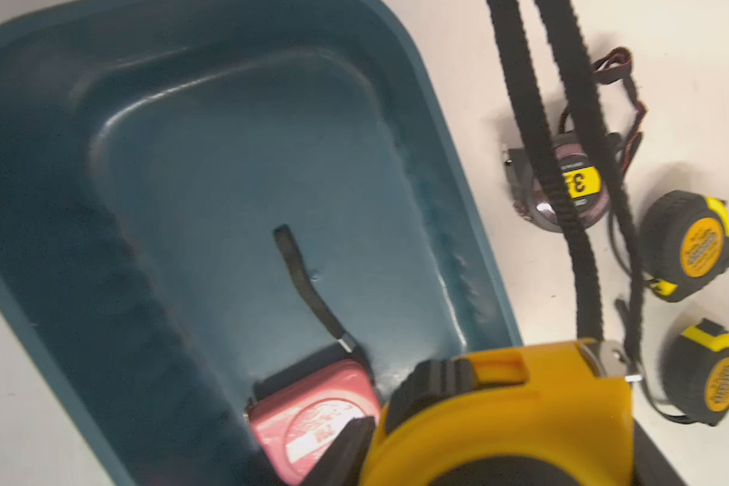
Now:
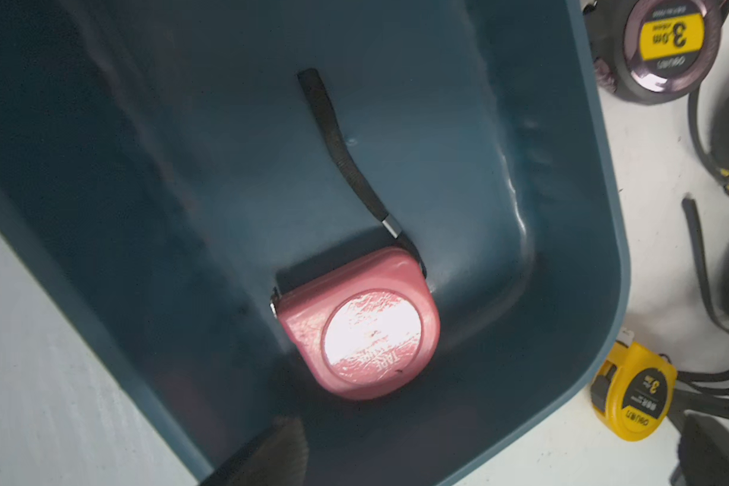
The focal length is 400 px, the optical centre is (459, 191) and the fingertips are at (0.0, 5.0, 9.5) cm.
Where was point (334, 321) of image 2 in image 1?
[294, 425]
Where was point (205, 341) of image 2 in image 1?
[190, 448]
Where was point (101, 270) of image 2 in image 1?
[112, 405]
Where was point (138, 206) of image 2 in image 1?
[146, 346]
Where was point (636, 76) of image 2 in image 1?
[546, 215]
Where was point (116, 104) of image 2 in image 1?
[136, 266]
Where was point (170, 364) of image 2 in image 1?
[159, 471]
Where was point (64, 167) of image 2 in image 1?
[94, 329]
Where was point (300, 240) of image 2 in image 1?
[274, 356]
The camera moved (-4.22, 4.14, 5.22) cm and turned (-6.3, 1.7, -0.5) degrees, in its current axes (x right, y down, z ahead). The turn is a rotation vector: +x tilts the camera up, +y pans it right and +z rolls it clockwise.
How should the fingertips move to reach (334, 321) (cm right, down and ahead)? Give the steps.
In image 1: (294, 425)
Lens distortion: small, but non-square pixels can throw off triangulation
Depth ≈ 17.4 cm
Right of the camera ≈ -5.5 cm
Down from the camera ≈ 5.3 cm
From the fingertips = (right, down, depth) − fingertips = (-5.5, 5.3, 17.4) − (0.0, 5.0, 9.5) = (-5.5, 0.3, 7.9) cm
Would the fingertips close on that exact spot? no
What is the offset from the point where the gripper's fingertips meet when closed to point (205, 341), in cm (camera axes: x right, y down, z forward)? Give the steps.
In image 1: (190, 448)
Lens distortion: small, but non-square pixels can throw off triangulation
Depth ≈ 15.1 cm
Right of the camera ≈ -9.7 cm
Down from the camera ≈ 5.3 cm
From the fingertips = (right, down, depth) − fingertips = (-9.7, 5.3, 15.1) − (0.0, 5.0, 9.5) = (-9.7, 0.3, 5.6) cm
Would the fingertips close on that exact spot? no
